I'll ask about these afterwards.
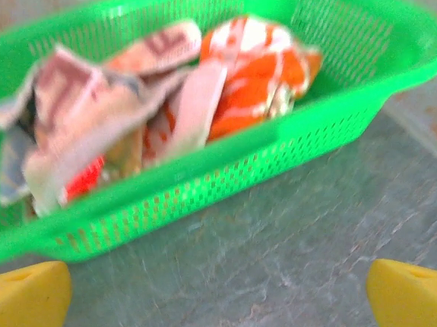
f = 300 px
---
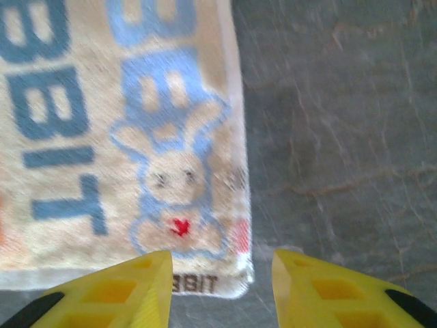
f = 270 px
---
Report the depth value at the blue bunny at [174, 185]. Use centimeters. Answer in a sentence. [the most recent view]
The depth of the blue bunny at [174, 185] is 13.2 centimetres.
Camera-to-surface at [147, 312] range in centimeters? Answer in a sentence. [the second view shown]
From where the picture was taken, the surface at [147, 312] is about 6.5 centimetres away.
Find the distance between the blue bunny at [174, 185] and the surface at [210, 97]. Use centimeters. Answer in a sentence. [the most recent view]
The blue bunny at [174, 185] and the surface at [210, 97] are 4.6 centimetres apart.
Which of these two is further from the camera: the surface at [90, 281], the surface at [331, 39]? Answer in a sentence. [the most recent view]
Between the surface at [331, 39] and the surface at [90, 281], the one that lies farther from the camera is the surface at [331, 39].
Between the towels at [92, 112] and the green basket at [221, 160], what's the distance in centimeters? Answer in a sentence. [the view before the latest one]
Taking depth into account, the towels at [92, 112] and the green basket at [221, 160] are 10.0 centimetres apart.
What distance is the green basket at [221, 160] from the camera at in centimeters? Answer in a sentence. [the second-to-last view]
Seen from the camera, the green basket at [221, 160] lies at a depth of 16.7 centimetres.
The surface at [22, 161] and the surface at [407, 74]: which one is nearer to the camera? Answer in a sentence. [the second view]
Weighing the surface at [22, 161] against the surface at [407, 74] for camera distance, the nearer is the surface at [407, 74].
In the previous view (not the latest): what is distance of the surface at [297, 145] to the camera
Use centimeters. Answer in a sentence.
The distance from the camera to the surface at [297, 145] is 22.2 centimetres.
